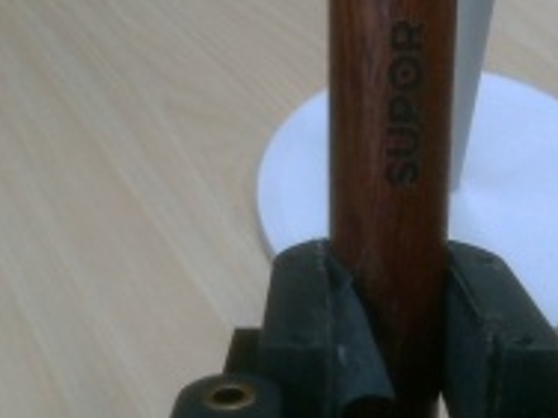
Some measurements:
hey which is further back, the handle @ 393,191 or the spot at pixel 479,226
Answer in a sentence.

The spot at pixel 479,226 is farther.

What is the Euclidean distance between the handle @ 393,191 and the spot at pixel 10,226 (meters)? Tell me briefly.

About 0.332 meters apart.

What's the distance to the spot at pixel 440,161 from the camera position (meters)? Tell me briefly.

Roughly 0.088 meters.

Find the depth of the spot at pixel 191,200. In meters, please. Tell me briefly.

About 0.377 meters from the camera.

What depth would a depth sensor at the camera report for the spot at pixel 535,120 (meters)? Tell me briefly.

0.385 meters from the camera.

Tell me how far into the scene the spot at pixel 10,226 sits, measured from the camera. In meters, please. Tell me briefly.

Close to 0.374 meters.

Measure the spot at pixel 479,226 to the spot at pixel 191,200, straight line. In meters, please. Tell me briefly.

0.162 meters

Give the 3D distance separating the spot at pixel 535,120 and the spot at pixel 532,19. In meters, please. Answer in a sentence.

My estimate is 0.126 meters.

